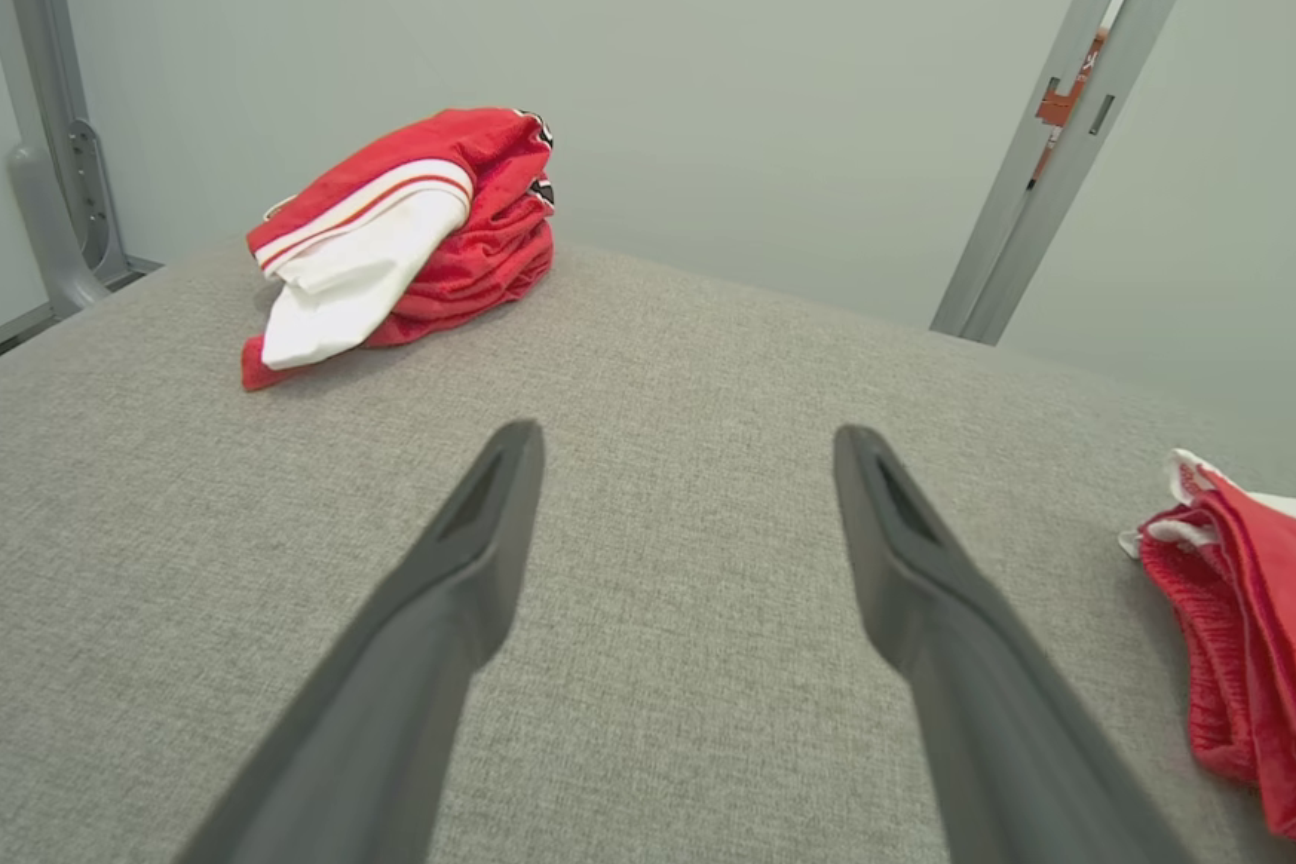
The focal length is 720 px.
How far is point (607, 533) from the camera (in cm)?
25.1
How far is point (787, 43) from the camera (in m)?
0.65
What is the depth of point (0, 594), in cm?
19.9
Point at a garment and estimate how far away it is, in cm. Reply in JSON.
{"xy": [404, 244], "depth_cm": 30.3}
